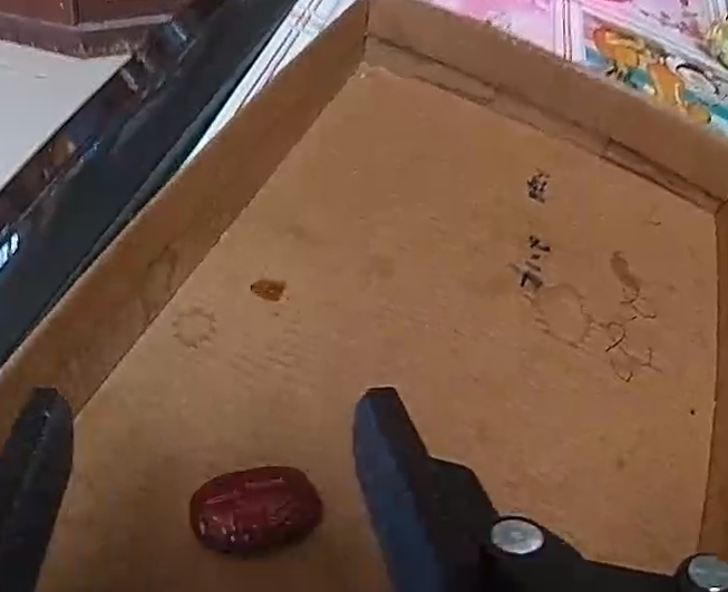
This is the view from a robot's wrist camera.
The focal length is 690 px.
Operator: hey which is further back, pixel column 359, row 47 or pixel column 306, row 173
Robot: pixel column 359, row 47
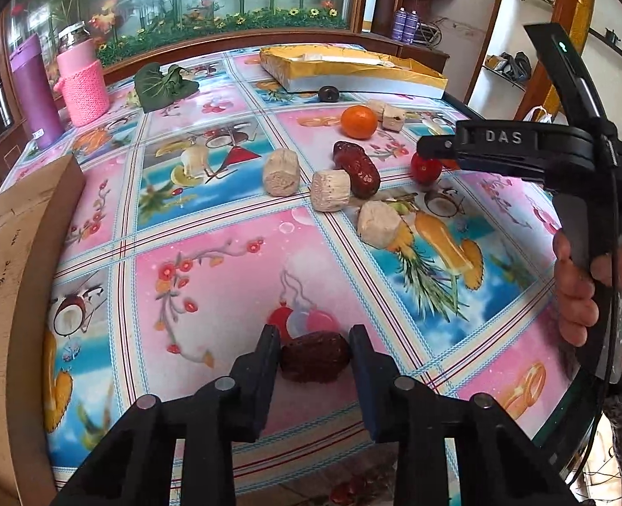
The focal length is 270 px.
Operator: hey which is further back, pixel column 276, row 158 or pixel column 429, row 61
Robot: pixel column 429, row 61
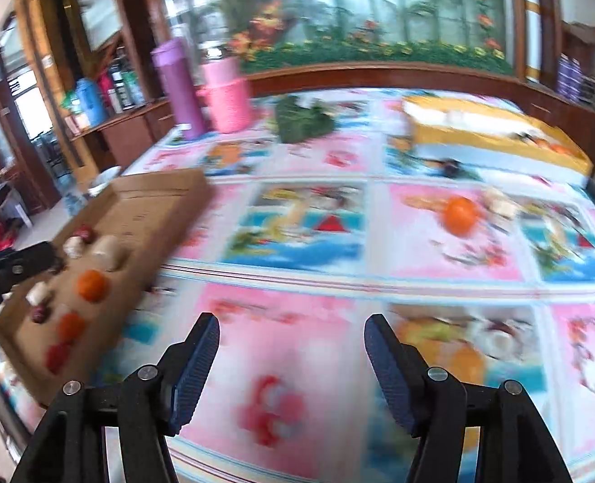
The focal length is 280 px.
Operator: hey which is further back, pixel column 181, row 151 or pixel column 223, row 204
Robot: pixel column 181, row 151
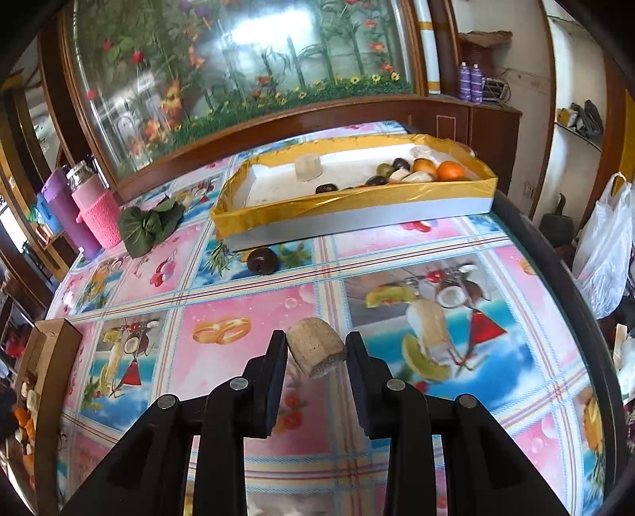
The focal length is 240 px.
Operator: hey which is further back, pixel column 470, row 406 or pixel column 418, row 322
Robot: pixel column 418, row 322
